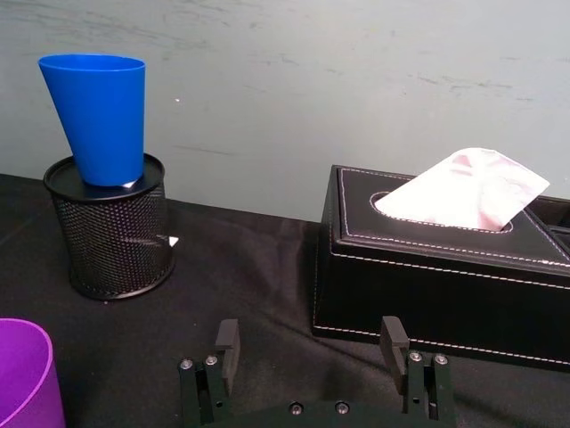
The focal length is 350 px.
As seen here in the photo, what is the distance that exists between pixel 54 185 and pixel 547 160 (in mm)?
714

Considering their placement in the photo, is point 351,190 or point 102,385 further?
point 351,190

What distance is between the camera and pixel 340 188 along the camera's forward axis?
0.30 meters

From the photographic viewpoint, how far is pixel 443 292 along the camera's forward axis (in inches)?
9.70

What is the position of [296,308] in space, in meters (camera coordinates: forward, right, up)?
(0.303, 0.010, -0.081)

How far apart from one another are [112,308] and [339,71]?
48.1 cm

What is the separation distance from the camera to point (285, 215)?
2.409 feet

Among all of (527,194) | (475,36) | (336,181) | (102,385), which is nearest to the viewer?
(102,385)

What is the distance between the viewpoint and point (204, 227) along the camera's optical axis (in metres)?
0.39

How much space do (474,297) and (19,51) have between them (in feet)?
2.64

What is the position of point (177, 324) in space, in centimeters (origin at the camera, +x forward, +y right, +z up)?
(27.5, -8.4, -8.6)

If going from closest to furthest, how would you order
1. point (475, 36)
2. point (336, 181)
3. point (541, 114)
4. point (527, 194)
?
point (527, 194)
point (336, 181)
point (475, 36)
point (541, 114)

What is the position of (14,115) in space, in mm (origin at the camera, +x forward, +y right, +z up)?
(700, -543, 199)

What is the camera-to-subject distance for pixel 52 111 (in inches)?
26.90

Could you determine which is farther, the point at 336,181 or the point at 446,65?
the point at 446,65

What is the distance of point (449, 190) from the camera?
0.27m

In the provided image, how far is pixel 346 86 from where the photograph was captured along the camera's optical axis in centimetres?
58.1

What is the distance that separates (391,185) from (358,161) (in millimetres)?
345

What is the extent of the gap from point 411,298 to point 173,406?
0.578ft

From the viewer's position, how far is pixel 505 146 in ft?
1.96

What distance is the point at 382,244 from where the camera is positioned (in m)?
0.24

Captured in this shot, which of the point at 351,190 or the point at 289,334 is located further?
the point at 351,190

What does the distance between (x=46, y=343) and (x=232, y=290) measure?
163 mm
